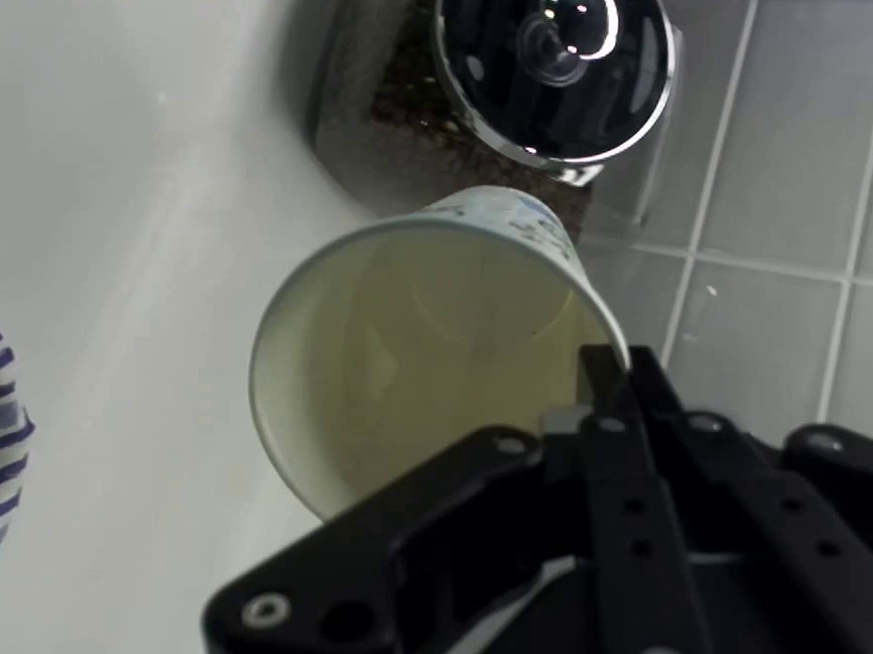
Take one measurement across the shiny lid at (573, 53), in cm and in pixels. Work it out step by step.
True size ≈ 12.1 cm
Edge pixels: (438, 53), (672, 53)
Size in the image = 672 - 438 = 234 px
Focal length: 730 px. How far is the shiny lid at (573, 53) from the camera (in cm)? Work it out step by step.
Depth = focal length · true size / size in the image = 730 · 12.1 / 234 = 37.7 cm
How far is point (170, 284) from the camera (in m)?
0.36
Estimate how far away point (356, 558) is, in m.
0.09
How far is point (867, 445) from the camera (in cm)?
12.0
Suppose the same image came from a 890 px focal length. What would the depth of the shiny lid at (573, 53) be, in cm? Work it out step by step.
Depth = focal length · true size / size in the image = 890 · 12.1 / 234 = 46.0 cm
